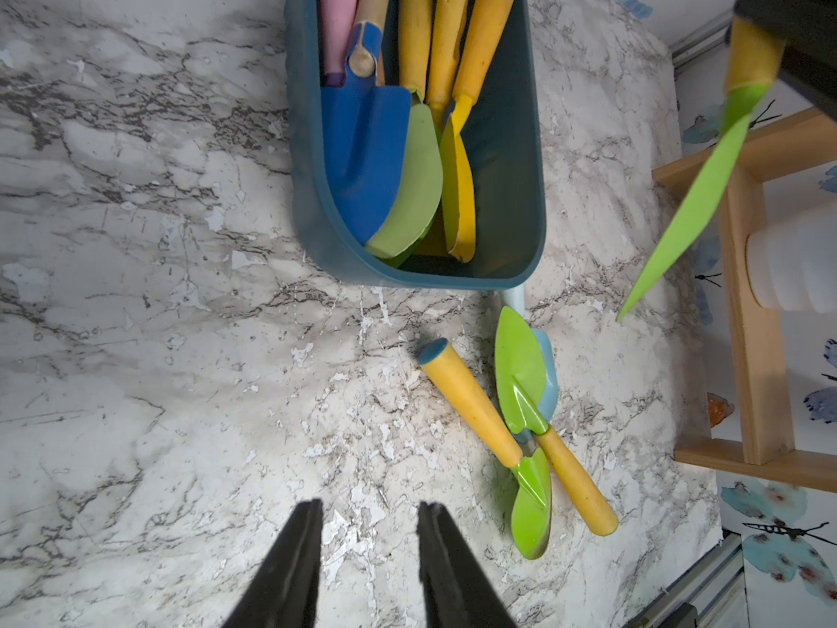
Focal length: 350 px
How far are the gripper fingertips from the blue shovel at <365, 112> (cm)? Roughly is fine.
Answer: roughly 19 centimetres
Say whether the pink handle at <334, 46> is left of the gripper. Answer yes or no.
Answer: yes
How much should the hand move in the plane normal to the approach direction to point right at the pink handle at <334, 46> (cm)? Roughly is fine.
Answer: left by 2 centimetres, up by 13 centimetres
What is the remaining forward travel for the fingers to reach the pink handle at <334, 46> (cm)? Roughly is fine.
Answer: roughly 18 centimetres
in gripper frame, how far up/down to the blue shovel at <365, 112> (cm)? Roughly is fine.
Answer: up by 10 centimetres
